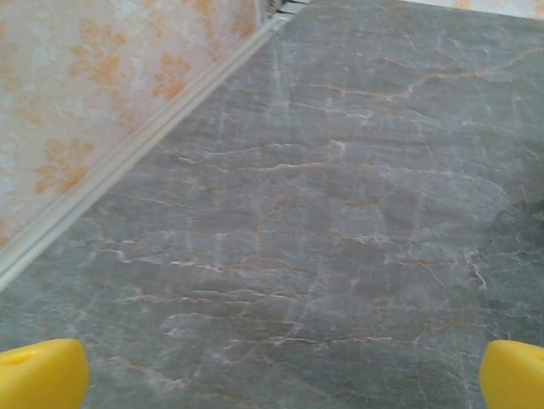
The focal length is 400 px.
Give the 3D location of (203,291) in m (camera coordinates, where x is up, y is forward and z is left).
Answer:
(-0.045, 0.208, 0.036)

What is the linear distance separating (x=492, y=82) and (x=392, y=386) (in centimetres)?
25.4

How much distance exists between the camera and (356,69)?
1.107 ft

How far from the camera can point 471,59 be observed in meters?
0.333

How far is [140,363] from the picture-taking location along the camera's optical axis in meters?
0.185

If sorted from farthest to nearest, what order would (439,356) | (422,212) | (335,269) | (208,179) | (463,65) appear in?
(463,65)
(208,179)
(422,212)
(335,269)
(439,356)

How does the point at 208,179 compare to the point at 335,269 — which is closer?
the point at 335,269

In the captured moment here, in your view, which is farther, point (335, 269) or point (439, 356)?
point (335, 269)

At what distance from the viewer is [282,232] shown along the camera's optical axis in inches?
9.02

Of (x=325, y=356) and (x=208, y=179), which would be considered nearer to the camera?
(x=325, y=356)

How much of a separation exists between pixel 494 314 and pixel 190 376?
14.6cm

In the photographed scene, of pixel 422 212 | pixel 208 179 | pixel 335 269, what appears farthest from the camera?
pixel 208 179

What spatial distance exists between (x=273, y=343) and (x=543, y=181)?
0.621 ft

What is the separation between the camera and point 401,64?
1.103 feet

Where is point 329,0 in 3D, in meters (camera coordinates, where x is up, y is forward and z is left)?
(0.222, 0.434, -0.062)

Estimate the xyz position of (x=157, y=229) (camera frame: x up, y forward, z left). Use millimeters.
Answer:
(-15, 239, 69)

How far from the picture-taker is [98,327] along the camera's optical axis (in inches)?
7.85

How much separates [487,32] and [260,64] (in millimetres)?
210

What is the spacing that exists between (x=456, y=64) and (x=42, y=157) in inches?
13.47

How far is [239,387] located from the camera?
17.4 cm

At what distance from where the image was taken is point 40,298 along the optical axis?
0.703 feet

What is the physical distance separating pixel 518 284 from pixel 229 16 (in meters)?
0.404

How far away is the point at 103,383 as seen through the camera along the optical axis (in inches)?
7.11
